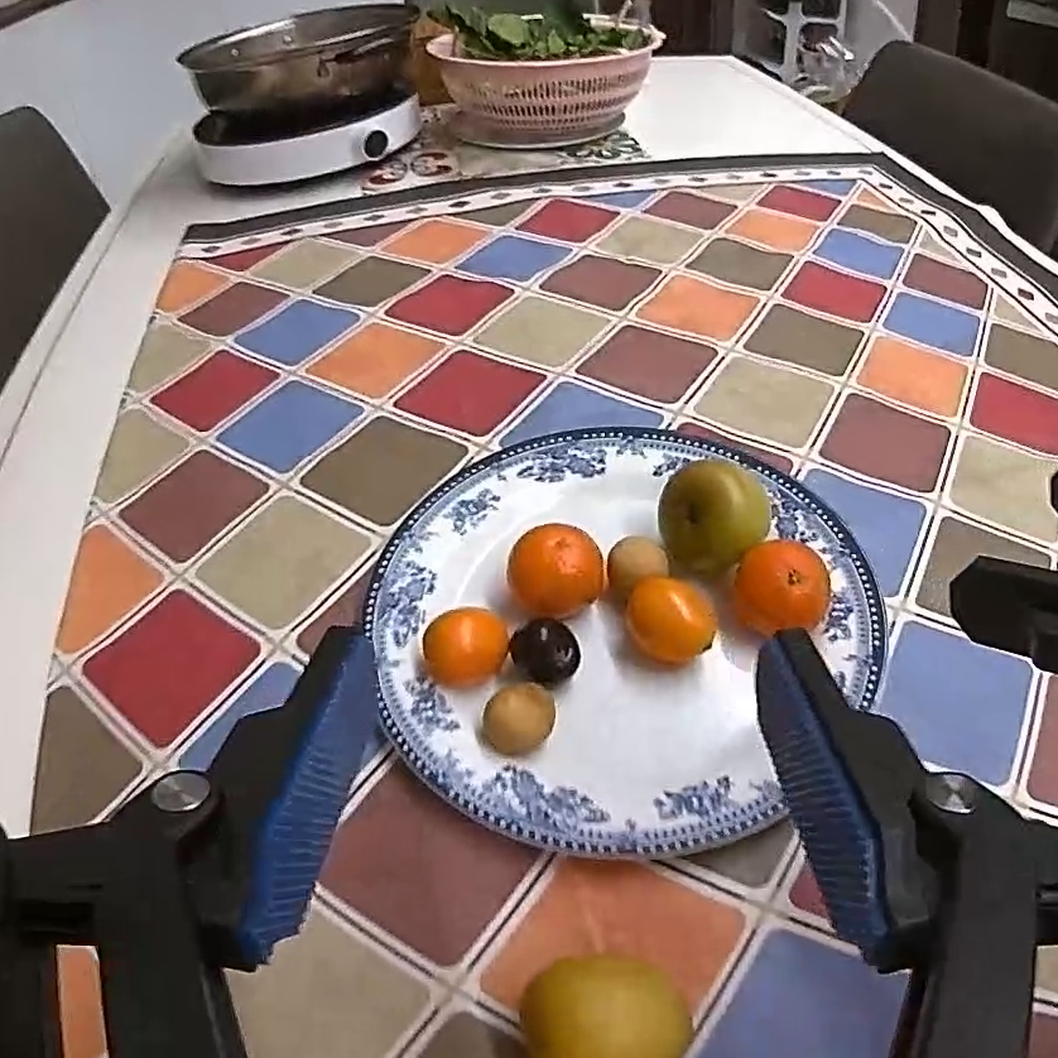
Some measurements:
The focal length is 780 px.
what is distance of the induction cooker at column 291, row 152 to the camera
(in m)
About 0.667 metres.
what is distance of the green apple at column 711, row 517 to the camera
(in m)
About 0.316 metres.
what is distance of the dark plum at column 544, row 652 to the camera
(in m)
About 0.284 metres.
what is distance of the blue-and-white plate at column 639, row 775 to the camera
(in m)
About 0.262 metres.
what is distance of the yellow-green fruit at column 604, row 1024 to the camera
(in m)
About 0.165 metres.
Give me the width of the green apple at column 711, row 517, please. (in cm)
About 4.8 centimetres.
